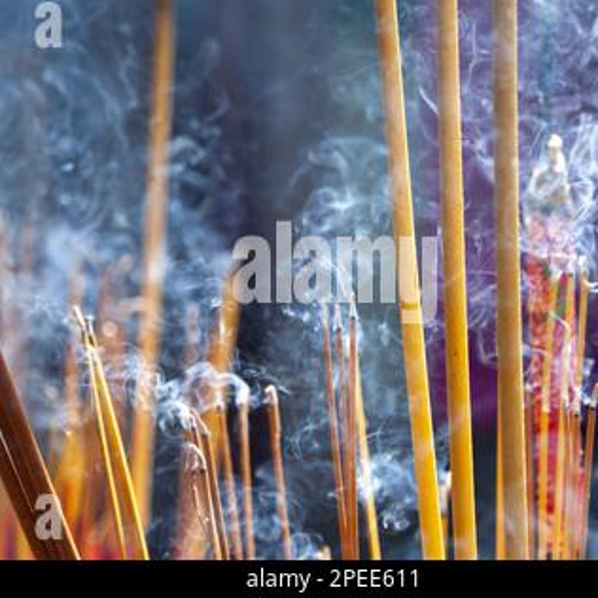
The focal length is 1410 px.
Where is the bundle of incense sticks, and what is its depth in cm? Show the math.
Location: (349, 438)
Edge pixels: (335, 307), (360, 555)
Apparent span = sqrt((360 - 335)^2 + (555 - 307)^2) = 249 px
Real span: about 14.0 cm
Depth = focal length * real span / apparent span = 1410 * 14.0 / 249 = 79.3 cm
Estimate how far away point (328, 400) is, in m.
0.86
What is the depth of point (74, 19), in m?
0.88
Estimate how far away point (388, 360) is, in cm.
87.3
